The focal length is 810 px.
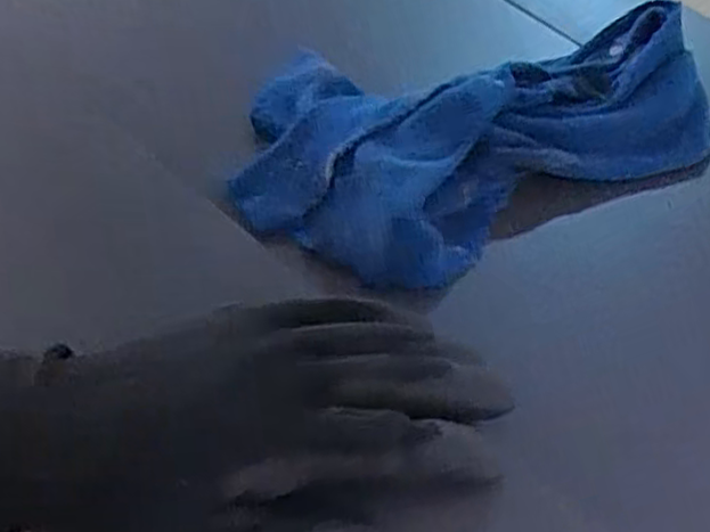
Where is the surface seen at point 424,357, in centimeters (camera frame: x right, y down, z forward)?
(2.6, 3.3, 29.6)

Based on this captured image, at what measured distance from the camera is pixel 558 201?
0.38m

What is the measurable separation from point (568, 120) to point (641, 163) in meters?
0.04

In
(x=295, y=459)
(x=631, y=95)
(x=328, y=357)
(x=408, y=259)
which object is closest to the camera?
(x=295, y=459)

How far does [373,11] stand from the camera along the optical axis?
65.5cm

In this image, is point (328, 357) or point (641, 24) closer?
point (328, 357)

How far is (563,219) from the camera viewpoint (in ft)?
1.24

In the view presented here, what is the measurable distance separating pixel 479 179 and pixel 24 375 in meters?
0.20

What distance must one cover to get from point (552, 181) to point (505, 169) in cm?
2.4

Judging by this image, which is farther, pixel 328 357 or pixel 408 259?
pixel 408 259

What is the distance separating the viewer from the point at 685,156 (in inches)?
15.27

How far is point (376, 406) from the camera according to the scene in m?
0.28

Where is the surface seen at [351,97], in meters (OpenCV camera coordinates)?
(-0.001, -0.082, 0.395)

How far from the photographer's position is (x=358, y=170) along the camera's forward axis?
365 mm

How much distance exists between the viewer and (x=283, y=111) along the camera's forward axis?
415 mm

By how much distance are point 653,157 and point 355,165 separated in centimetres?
15.0

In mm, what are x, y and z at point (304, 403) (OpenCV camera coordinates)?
(-15, 44, 266)

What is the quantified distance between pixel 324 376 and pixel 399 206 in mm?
109

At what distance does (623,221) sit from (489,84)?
9.3 cm

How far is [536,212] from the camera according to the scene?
37.7 cm

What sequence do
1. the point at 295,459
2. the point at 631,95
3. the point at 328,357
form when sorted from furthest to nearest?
1. the point at 631,95
2. the point at 328,357
3. the point at 295,459

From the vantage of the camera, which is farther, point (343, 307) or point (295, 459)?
point (343, 307)

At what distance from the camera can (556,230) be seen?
37.6cm
